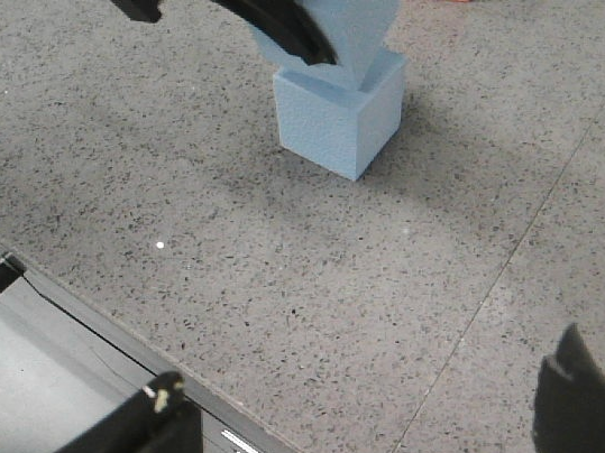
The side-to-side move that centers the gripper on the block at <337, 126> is 0.014 metres left.
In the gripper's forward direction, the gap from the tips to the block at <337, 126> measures 0.235 metres.
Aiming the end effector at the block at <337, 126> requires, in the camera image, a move up.
